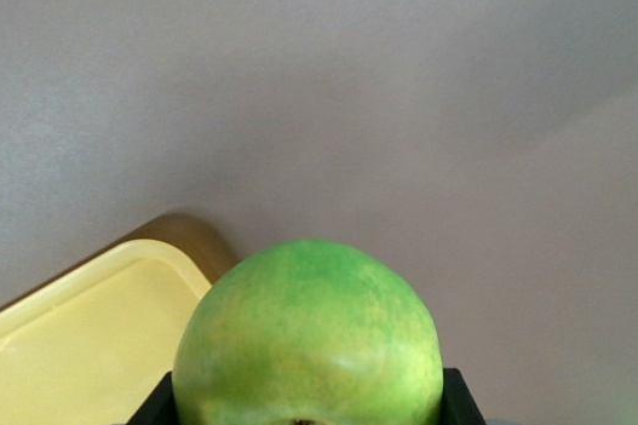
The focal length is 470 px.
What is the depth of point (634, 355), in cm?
42.5
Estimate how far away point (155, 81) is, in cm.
30.7
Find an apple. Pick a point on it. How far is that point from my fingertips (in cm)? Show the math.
Where the fingertips would meet: pixel (313, 383), depth ≈ 16.4 cm
Apple: pixel (308, 374), depth ≈ 11.5 cm
Ahead = object depth - fingertip depth = 11.5 - 16.4 = -4.9 cm
Right of the fingertips ≈ 0.2 cm
Down from the fingertips ≈ -2.0 cm
Straight-line distance = √(ahead² + right² + down²) = √((-4.9)² + 0.2² + (-2.0)²) = 5.3 cm
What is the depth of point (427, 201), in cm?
35.3
